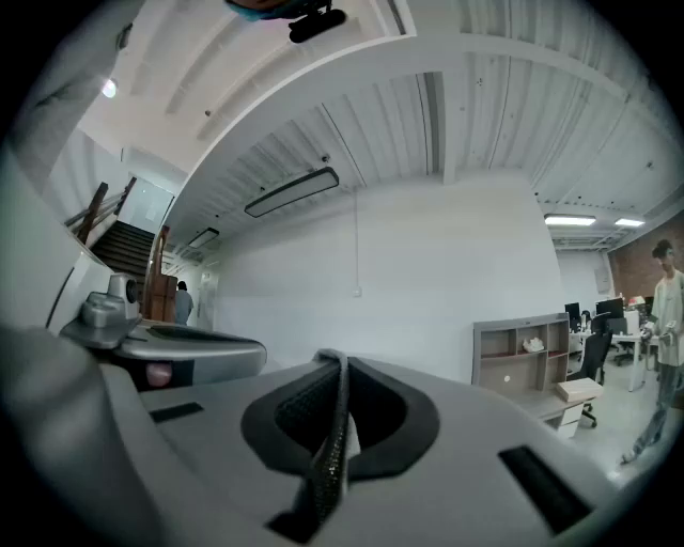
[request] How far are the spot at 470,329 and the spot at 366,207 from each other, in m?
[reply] The distance is about 1.59 meters.
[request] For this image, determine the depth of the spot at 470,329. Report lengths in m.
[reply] The spot at 470,329 sits about 1.08 meters away.
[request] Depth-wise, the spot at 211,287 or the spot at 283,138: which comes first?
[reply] The spot at 283,138 is closest.
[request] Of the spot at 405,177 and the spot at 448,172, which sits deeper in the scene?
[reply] The spot at 405,177 is more distant.
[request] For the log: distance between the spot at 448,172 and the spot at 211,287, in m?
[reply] 4.72 meters
